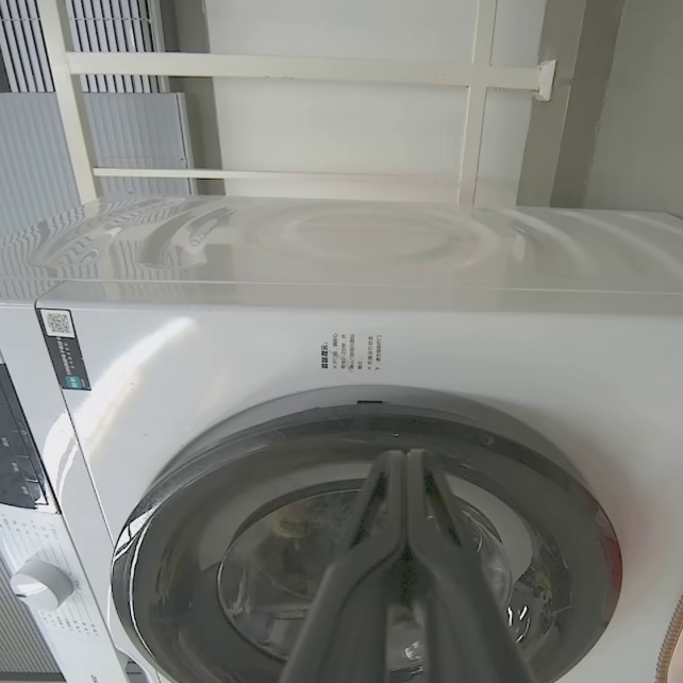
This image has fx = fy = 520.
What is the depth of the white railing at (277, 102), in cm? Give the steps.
True size: about 78.1 cm
Edges: (59, 102), (484, 102)
Size in the image = 484 - 59 = 425 px
Depth = focal length * true size / size in the image = 520 * 78.1 / 425 = 95.6 cm
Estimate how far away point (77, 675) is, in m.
0.591
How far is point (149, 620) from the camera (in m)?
0.456
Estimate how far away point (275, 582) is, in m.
0.525
